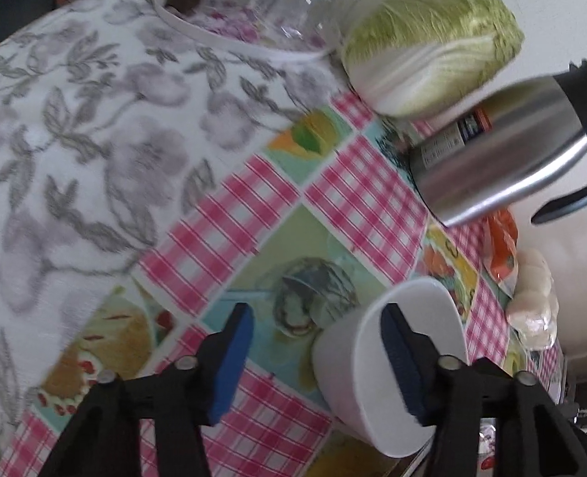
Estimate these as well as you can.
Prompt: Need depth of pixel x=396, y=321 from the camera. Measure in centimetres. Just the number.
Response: 10.0

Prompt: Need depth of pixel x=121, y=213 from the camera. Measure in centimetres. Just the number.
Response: 15.4

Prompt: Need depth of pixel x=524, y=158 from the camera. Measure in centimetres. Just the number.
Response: 20.2

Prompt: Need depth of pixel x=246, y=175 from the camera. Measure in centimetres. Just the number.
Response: 20.5

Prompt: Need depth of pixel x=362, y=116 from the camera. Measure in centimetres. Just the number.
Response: 30.0

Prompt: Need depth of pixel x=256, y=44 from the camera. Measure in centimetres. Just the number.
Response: 24.9

